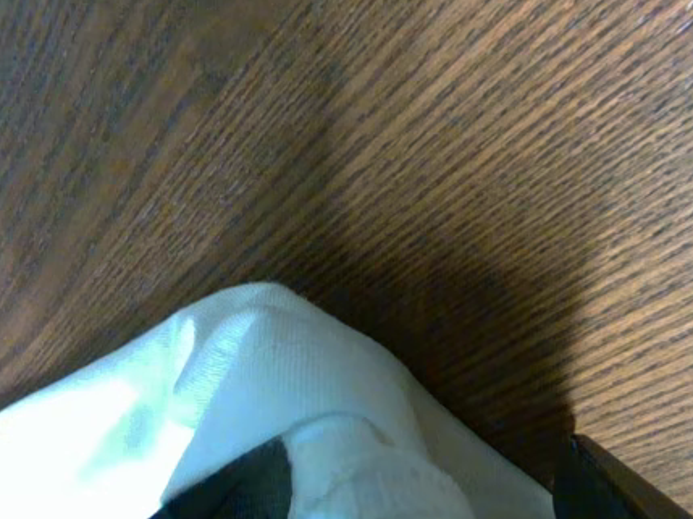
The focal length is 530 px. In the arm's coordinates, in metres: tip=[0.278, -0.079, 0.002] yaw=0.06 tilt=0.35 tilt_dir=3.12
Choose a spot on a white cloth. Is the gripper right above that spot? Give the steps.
White cloth: pixel (252, 371)
Going straight down, the gripper lands at: (420, 459)
Gap right in the image ≈ -0.034 m
Gap up in the image ≈ 0.011 m
Image right, in the arm's axes = (cos(yaw), sin(yaw)) = (cos(0.06), sin(0.06)) = (0.998, 0.060)
Image up, in the arm's axes = (-sin(yaw), cos(yaw)) = (-0.060, 0.998)
Move = gap right × image right + gap up × image up = -0.034 × (0.998, 0.060) + 0.011 × (-0.060, 0.998) = (-0.035, 0.009) m
Target = tip + move = (0.278, -0.079) + (-0.035, 0.009) = (0.243, -0.070) m
Distance to move = √((-0.035)² + 0.009²) = 0.036 m
Lined up (within 0.02 m)? 0.036 ≥ 0.02, so no
